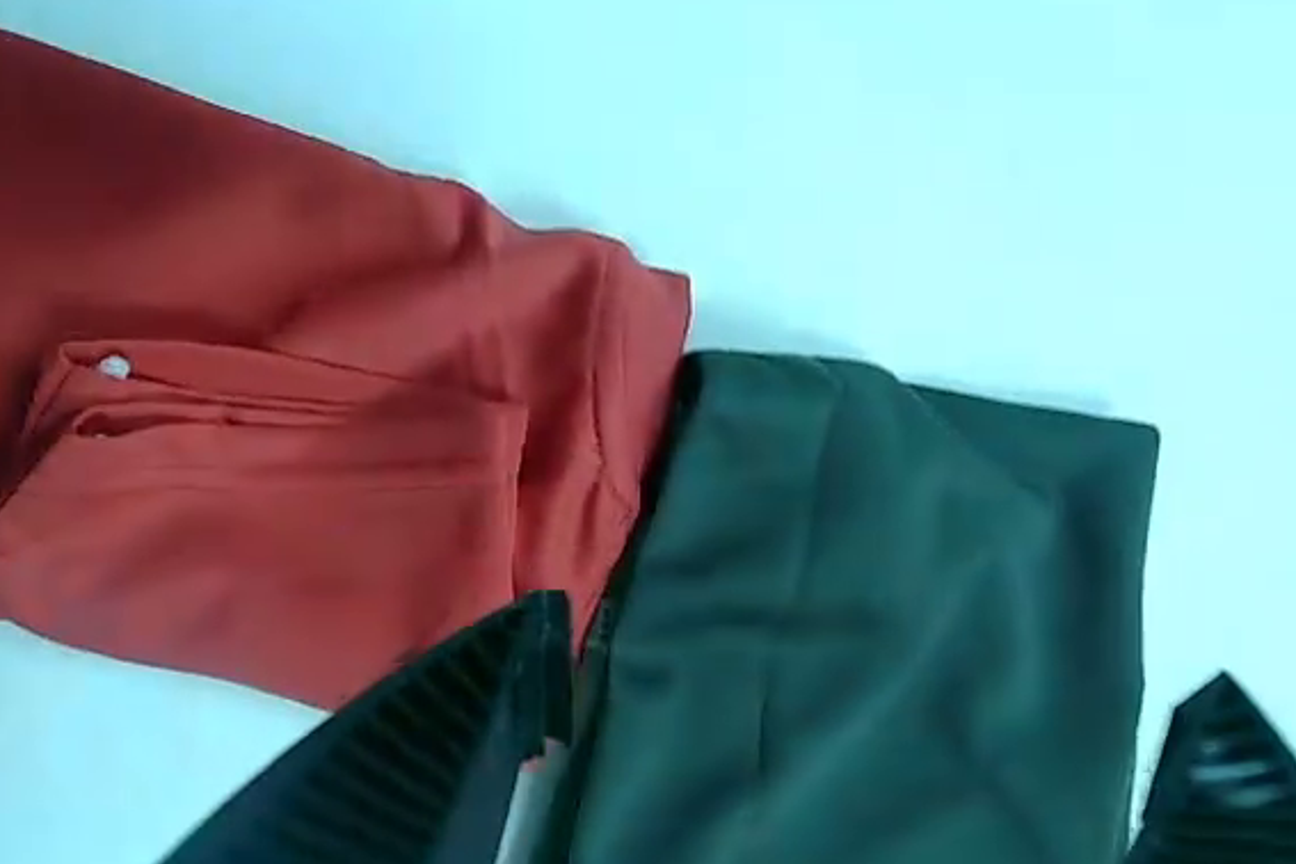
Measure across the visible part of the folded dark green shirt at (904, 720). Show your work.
Real span ≈ 15.3 cm
Endpoints: (590, 652), (1133, 770)
Span in pixels = √((1133 - 590)² + (770 - 652)²) = 556 px
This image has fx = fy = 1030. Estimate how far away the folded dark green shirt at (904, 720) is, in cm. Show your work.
Depth = focal length × real span / span in pixels = 1030 × 15.3 / 556 = 28.3 cm
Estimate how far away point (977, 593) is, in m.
0.273
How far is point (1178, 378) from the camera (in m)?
0.311
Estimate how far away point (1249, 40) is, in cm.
31.9
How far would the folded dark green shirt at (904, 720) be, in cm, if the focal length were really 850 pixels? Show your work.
Depth = focal length × real span / span in pixels = 850 × 15.3 / 556 = 23.4 cm
